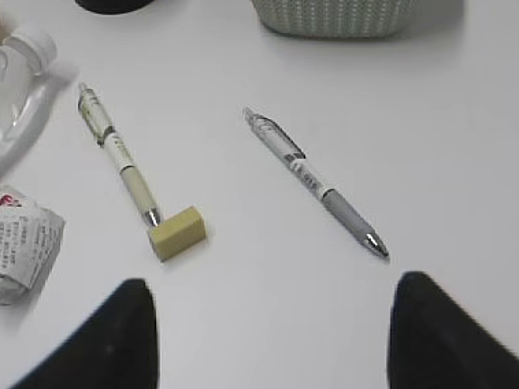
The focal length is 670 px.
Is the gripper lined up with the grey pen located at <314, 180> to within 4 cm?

No.

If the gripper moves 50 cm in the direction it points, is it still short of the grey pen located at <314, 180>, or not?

No.

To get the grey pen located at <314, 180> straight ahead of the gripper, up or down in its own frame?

Down.

